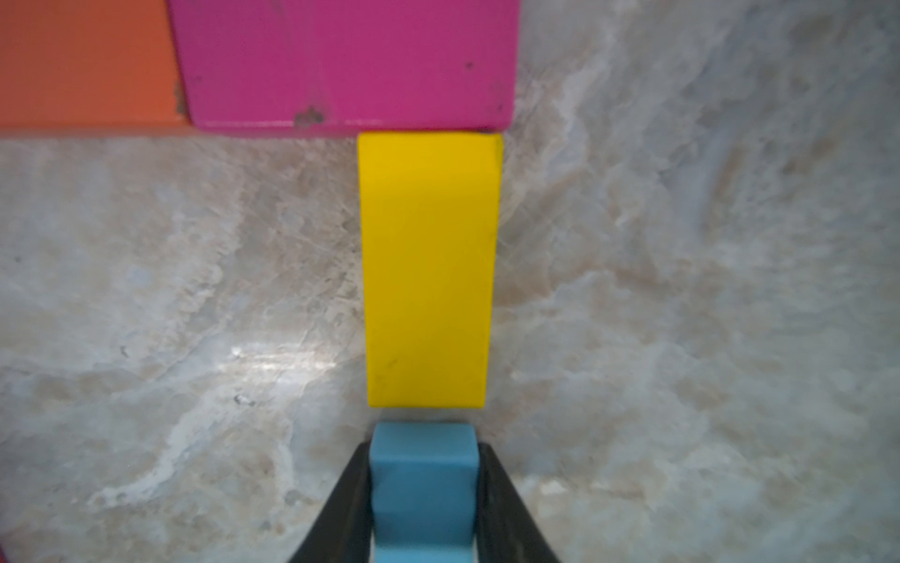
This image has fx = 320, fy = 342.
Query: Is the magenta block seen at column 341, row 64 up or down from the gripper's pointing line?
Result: up
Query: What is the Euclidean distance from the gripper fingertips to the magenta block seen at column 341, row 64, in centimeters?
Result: ~9.7 cm
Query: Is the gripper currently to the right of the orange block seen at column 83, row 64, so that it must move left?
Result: yes
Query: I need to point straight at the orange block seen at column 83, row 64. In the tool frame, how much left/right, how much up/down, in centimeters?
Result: left by 6.6 cm and up by 9.6 cm
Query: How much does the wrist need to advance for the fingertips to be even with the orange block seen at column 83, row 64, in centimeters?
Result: ~0.6 cm
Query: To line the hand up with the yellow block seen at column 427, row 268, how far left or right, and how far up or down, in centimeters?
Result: left by 0.1 cm and up by 6.0 cm
